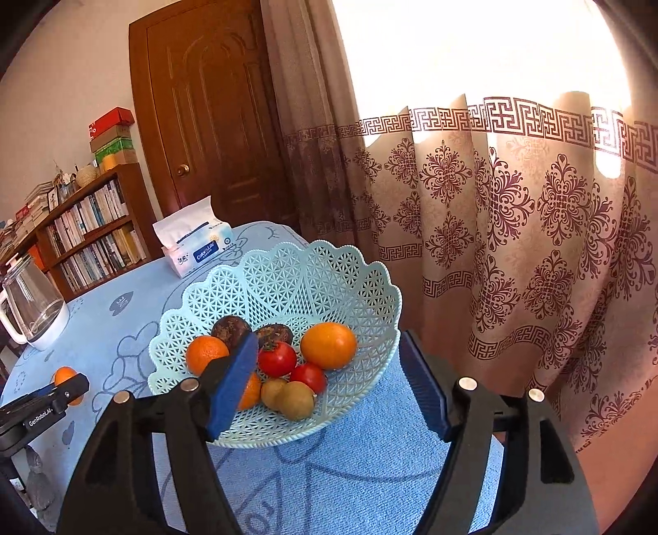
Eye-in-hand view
Prompt: Does a 90 mm opening suffice to grasp the orange near column 327, row 344 across its width? Return a boolean.
Response: true

Prompt: If you stretched a string from the light-blue lattice fruit basket near column 288, row 284 straight to the orange near column 327, row 344, how long would it be? Reply in plain English.
Response: Roughly 112 mm in a straight line.

Prompt: Give me the range from the camera to the orange near column 327, row 344. Reply in plain English.
Response: Its depth is about 177 mm.

Prompt: what depth is the red tomato near column 309, row 374 at
Reply in plain English.
Response: The depth is 168 mm.

Prompt: Work out how far the light-blue lattice fruit basket near column 288, row 284 is from the camera's viewpoint. Reply in plain English.
Response: About 275 mm from the camera.

